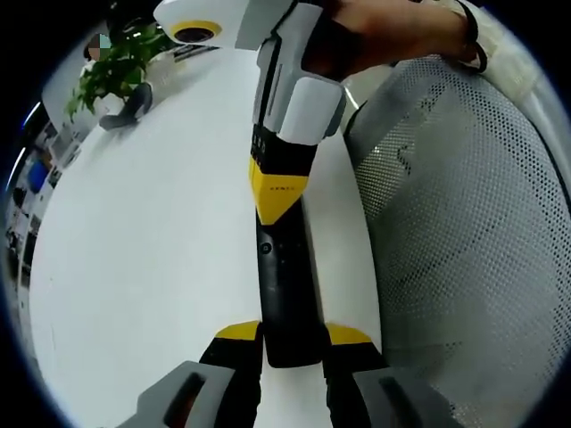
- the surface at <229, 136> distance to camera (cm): 21.3
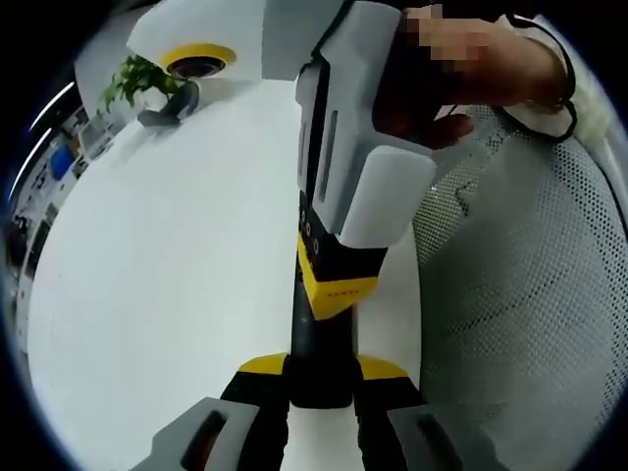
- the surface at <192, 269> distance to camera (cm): 15.3
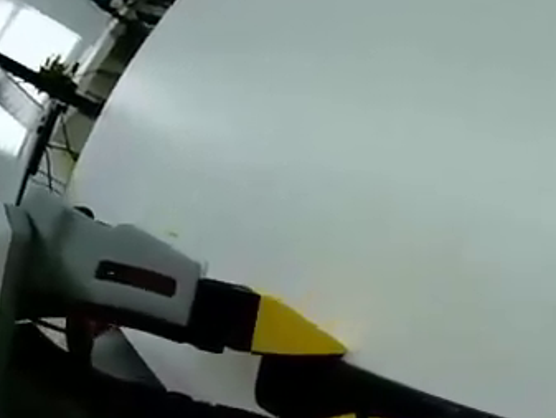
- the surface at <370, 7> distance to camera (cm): 22.4
